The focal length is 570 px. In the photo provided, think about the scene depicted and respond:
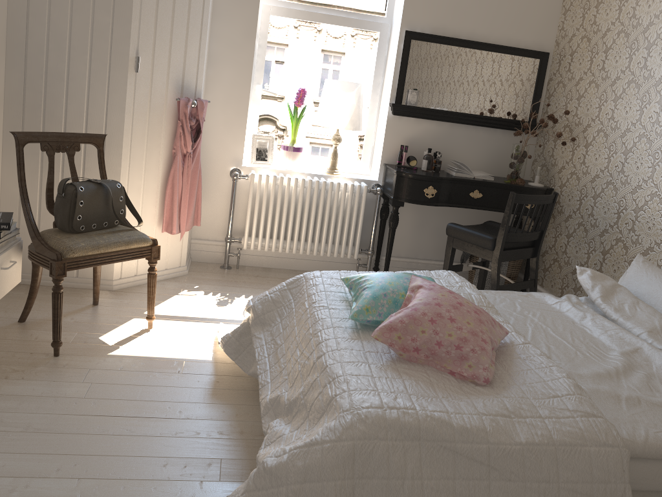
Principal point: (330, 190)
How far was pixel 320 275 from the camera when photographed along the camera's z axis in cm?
235

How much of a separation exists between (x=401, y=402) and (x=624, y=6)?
2907 millimetres

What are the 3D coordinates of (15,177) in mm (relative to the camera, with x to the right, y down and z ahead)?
(-1687, -72, 3054)

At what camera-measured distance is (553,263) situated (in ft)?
12.3

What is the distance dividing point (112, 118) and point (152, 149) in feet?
0.95

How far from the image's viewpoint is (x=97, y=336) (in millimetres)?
2648

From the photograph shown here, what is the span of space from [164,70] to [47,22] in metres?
0.62

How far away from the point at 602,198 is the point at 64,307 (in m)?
3.02

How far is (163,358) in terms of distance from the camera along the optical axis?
2531 millimetres

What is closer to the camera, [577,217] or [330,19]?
[577,217]

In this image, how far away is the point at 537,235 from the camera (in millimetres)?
3321

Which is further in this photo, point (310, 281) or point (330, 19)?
point (330, 19)

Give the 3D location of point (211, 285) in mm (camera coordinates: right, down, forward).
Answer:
(-737, 581, 3505)

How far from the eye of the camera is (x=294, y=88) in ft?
13.4

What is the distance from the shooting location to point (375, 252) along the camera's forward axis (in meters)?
4.11

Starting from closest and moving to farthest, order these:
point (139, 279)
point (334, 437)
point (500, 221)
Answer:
1. point (334, 437)
2. point (139, 279)
3. point (500, 221)

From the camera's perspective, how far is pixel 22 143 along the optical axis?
2598 mm

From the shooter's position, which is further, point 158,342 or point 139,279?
point 139,279

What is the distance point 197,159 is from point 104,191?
3.08 ft

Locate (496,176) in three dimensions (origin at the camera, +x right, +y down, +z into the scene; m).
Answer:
(1.19, -0.10, 4.09)

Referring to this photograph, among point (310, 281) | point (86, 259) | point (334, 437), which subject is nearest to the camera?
point (334, 437)

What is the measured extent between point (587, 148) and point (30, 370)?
320cm

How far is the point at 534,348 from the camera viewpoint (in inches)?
71.0
